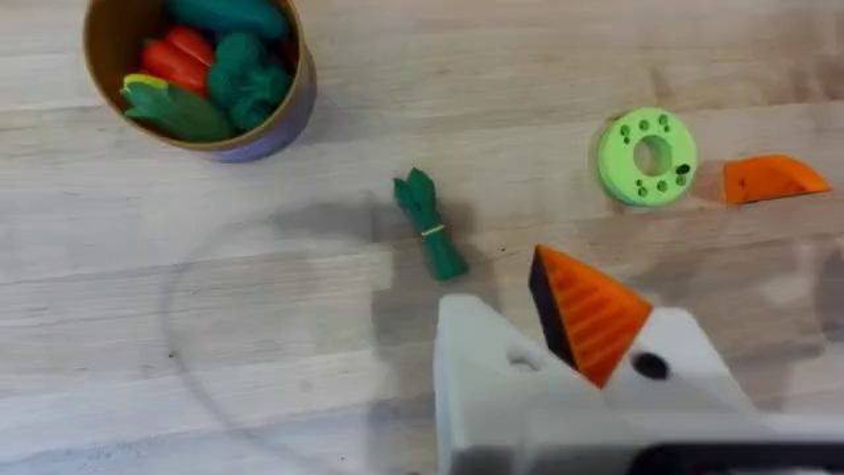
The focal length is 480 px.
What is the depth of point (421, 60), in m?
0.433
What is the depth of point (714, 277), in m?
0.461
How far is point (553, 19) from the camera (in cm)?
44.9
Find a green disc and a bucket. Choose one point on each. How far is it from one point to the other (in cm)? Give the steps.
Green disc: pixel (652, 186), depth ~ 43.4 cm
Bucket: pixel (124, 21), depth ~ 33.5 cm
Gap in the image plane ~ 42.9 cm
Depth gap = 43.4 - 33.5 = 9.9 cm
Distance = sqrt(gap in the image plane**2 + depth gap**2) = sqrt(42.9**2 + 9.9**2) = 44.0 cm
